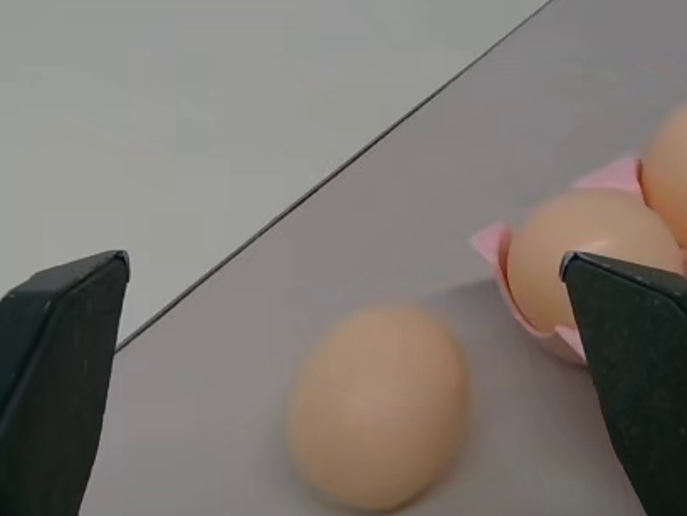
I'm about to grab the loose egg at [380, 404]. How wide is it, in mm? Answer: Somewhere near 39 millimetres.
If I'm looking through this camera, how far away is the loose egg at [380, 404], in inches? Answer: About 5.3 inches.
